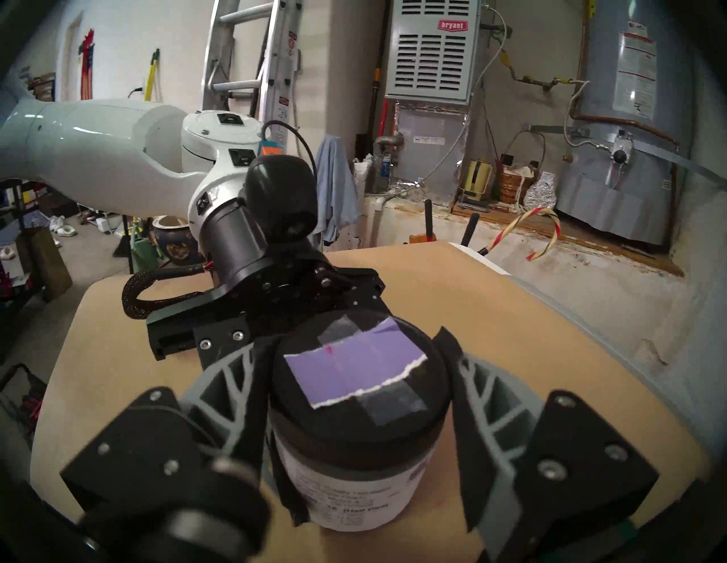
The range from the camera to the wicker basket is 132 centimetres.
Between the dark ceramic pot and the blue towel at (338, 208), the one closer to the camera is the blue towel.
